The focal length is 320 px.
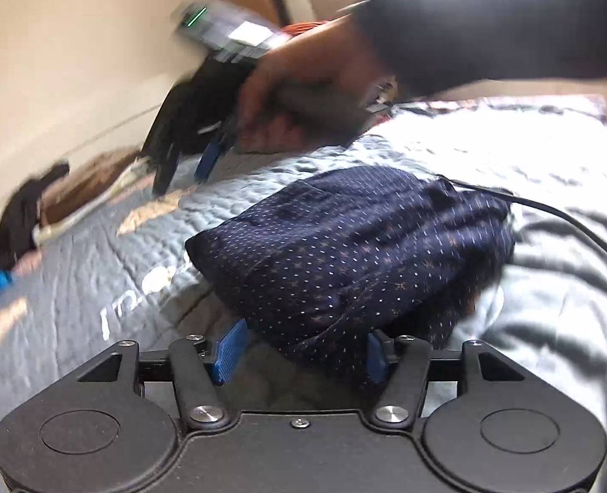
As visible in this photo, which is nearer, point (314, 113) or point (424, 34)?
point (424, 34)

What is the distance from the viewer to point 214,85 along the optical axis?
207 mm

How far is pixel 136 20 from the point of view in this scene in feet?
4.438

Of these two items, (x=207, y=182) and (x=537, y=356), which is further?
(x=207, y=182)

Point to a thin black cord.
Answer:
[545, 209]

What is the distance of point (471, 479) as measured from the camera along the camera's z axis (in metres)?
0.039

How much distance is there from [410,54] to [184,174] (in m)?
0.914

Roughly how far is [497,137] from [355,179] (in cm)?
32.0

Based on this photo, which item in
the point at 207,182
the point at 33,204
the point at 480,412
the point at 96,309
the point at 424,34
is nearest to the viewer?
the point at 480,412

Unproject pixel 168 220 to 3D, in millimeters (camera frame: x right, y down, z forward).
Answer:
(-277, -55, 608)

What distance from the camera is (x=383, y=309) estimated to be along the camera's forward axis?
173 mm

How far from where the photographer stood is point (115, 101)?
54.72 inches

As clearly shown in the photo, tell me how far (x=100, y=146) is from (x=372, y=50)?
1694mm

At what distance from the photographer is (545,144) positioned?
1.182ft

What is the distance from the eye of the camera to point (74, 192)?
103.0cm

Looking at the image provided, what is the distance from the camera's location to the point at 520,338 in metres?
0.164

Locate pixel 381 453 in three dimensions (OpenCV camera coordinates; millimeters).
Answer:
(15, 41, 51)

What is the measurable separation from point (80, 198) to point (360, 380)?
1.321 metres
